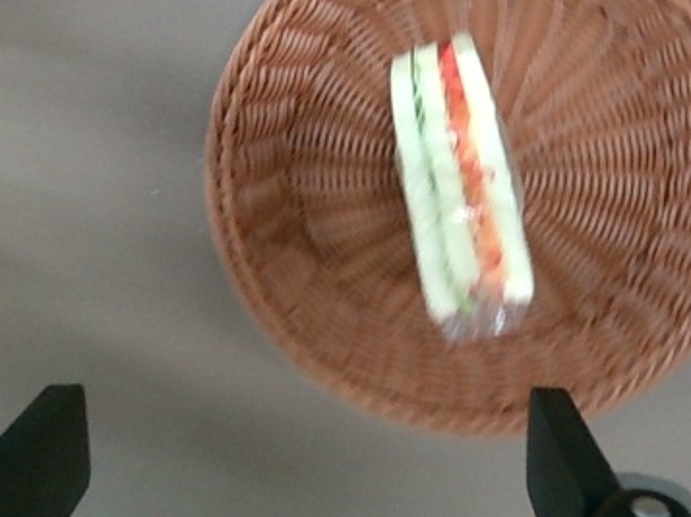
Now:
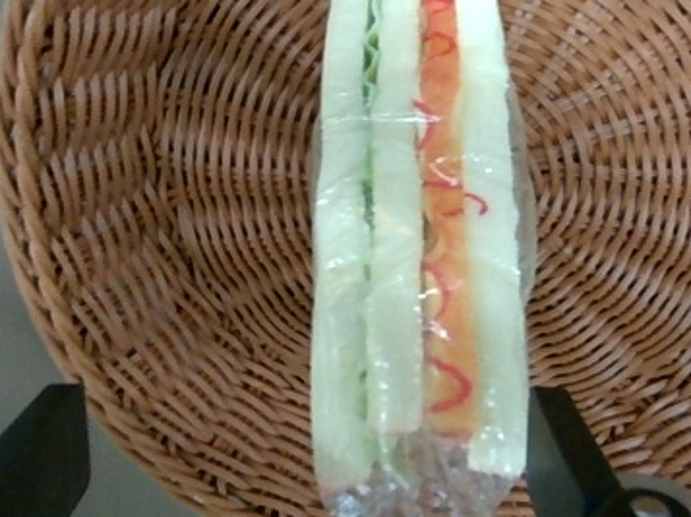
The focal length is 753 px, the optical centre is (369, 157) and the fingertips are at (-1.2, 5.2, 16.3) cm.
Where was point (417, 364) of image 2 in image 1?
[472, 250]
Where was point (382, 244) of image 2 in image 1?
[444, 200]
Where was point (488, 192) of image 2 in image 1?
[494, 167]
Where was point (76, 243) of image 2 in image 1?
[256, 242]
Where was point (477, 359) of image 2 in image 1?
[502, 244]
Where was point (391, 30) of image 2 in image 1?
[427, 91]
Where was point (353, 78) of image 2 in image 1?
[411, 120]
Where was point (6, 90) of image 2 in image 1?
[215, 155]
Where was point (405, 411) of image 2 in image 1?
[471, 273]
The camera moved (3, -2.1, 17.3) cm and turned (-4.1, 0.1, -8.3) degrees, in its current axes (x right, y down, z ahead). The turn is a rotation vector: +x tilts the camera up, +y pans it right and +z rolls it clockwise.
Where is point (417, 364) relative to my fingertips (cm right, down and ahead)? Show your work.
Same point in image 1: (472, 250)
Lens distortion: small
Corrected for the turn = (472, 250) rotated by (4.1, -0.1, 8.3) degrees = (459, 210)
Disparity in y = 210 − 364 = -154 px
Pixels from centre = 210 − 157 = 53 px
Depth = (focal length × move down − pixels from centre × move ahead) / disparity = (753 × (-2.1) − 53 × 17.3) / (-154) = (-1581.3 − 916.9) / (-154) = -2498.2 / (-154) = 16.2 cm
Right of the camera = (x − centre x) × depth / focal length = (417 − 369) × 16.2 / 753 = 1.0 cm
Down from the camera = (y − centre y) × depth / focal length = (364 − 157) × 16.2 / 753 = 4.5 cm
From the fingertips = (right, down, depth) − fingertips = (1.0, 4.5, 16.2) − (-1.2, 5.2, 16.3) = (2.2, -0.7, -0.1) cm
Is that point where the fingertips would close? maybe
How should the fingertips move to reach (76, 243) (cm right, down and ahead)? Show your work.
Same point in image 1: (256, 242)
Lens distortion: small
Corrected for the turn = (256, 242) rotated by (4.1, -0.1, 8.3) degrees = (248, 171)
Disparity in x = 248 − 76 = 172 px
Pixels from centre = 248 − 369 = -121 px
Depth = (focal length × move right − pixels from centre × move ahead) / disparity = (753 × 3 − (-121) × 17.3) / 172 = (2259 − (-2093.3)) / 172 = 4352.3 / 172 = 25.3 cm
Right of the camera = (x − centre x) × depth / focal length = (76 − 369) × 25.3 / 753 = -9.8 cm
Down from the camera = (y − centre y) × depth / focal length = (243 − 157) × 25.3 / 753 = 2.9 cm
From the fingertips = (right, down, depth) − fingertips = (-9.8, 2.9, 25.3) − (-1.2, 5.2, 16.3) = (-8.6, -2.3, 9.0) cm
Is that point where the fingertips would close? no
